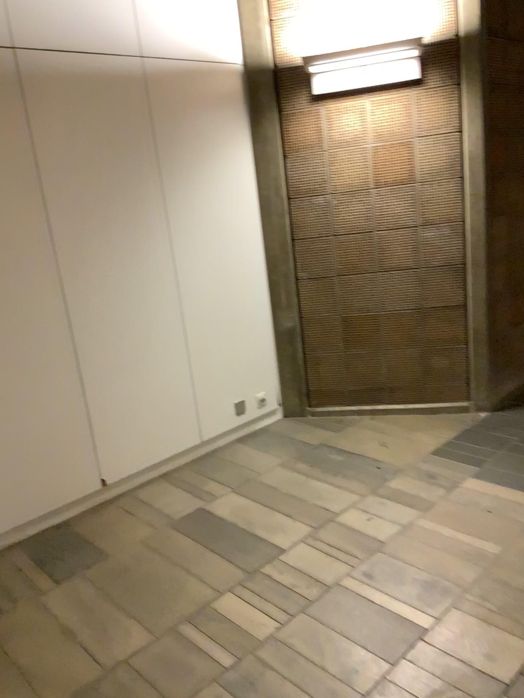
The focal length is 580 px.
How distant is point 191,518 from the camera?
2.83m

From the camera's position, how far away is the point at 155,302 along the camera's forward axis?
320cm

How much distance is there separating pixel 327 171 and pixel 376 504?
197cm

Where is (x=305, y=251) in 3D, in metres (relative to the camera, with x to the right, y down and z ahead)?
(0.28, -0.57, 3.68)

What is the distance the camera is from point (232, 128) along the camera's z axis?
11.4 ft

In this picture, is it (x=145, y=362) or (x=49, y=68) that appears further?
(x=145, y=362)

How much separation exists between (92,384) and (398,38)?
2.51 metres

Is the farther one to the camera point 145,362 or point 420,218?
point 420,218

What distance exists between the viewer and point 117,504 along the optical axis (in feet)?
10.0

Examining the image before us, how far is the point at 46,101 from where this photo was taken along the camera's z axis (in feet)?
8.81

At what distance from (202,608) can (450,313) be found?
2.31m

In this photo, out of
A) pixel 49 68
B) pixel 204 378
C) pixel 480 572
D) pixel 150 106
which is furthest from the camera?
pixel 204 378

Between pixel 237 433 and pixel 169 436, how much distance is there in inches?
19.8

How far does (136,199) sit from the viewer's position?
10.0ft

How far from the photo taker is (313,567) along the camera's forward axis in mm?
2361

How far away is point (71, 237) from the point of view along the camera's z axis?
2844 mm

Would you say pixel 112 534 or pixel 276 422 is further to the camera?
pixel 276 422

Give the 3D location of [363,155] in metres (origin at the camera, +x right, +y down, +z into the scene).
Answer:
(0.61, -1.11, 3.46)

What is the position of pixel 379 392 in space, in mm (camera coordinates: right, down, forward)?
(778, 337, 3812)

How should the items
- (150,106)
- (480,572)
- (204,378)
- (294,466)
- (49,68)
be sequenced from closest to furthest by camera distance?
(480,572)
(49,68)
(150,106)
(294,466)
(204,378)

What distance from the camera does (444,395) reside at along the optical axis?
3729 millimetres

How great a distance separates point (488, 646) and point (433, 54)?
2916 mm

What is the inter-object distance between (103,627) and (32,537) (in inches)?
34.0
